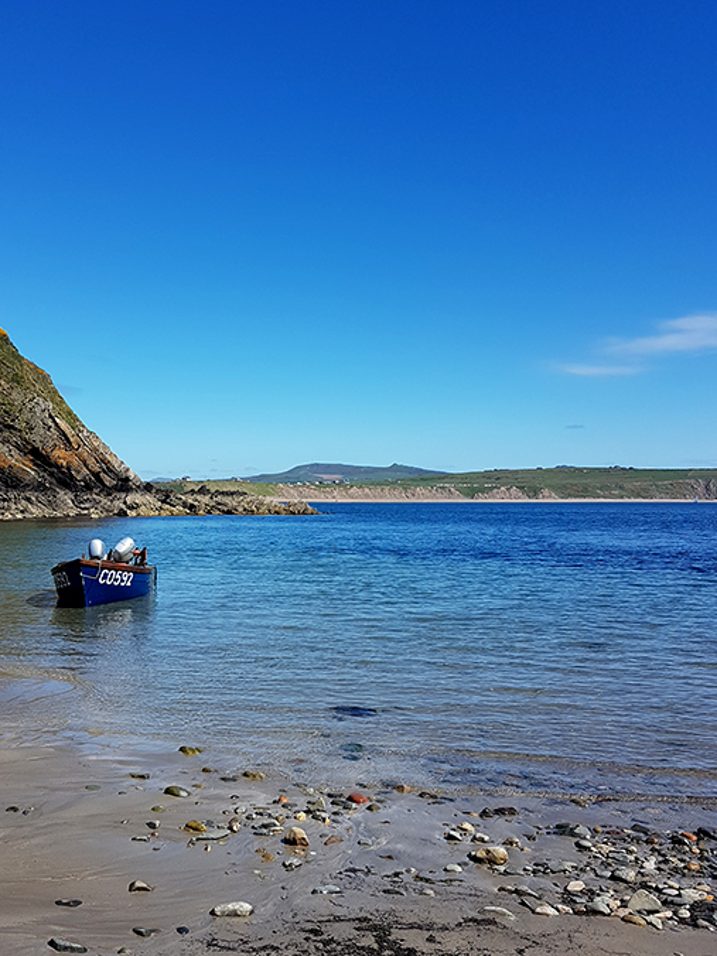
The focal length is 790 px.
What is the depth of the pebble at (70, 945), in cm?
486.1
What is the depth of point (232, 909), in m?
5.465
